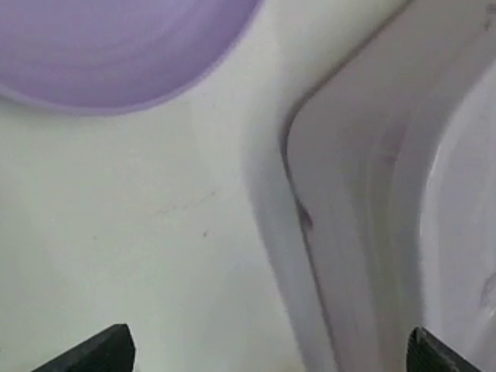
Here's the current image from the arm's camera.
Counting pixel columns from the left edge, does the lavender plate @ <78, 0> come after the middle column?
no
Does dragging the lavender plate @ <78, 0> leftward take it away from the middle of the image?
yes
